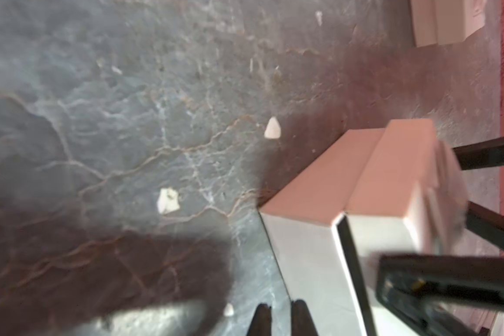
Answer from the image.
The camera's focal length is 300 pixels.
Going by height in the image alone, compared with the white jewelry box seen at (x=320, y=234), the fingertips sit lower.
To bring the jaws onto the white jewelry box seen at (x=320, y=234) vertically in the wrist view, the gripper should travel 23 mm up.
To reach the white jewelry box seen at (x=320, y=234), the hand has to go right.
